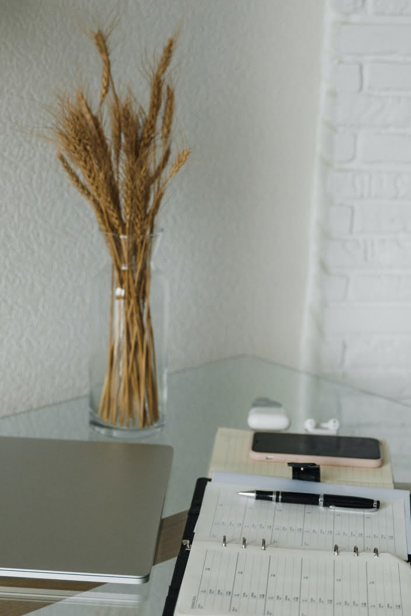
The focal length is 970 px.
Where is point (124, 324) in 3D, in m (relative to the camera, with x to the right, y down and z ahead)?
(-0.09, 0.02, 1.14)

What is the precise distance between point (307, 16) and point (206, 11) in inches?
6.5

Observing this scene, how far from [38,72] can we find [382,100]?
0.50 m

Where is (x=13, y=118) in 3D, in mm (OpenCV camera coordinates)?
(-238, -234, 1213)

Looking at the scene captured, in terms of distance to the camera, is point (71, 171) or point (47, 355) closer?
point (71, 171)

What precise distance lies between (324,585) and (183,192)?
0.73m

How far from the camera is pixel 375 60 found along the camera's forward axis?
141 centimetres

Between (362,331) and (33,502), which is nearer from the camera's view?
(33,502)

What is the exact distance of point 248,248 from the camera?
1.49 meters

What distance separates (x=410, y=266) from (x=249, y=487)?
0.61 metres

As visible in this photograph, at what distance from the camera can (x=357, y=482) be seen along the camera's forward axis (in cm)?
101

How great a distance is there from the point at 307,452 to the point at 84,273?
433 mm

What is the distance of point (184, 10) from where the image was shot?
1.34m

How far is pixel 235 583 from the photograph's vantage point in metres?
0.79

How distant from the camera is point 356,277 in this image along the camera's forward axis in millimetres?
1473

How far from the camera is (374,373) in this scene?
1.50 meters

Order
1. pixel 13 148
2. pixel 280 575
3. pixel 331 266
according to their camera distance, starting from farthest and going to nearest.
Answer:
pixel 331 266 > pixel 13 148 > pixel 280 575

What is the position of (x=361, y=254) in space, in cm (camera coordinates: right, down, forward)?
(23, -8, 147)

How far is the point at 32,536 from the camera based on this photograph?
0.89m

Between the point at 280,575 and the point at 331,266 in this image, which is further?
the point at 331,266

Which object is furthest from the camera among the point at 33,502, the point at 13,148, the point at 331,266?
the point at 331,266

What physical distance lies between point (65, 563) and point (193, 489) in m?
0.20

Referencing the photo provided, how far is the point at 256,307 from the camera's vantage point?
1.52 m
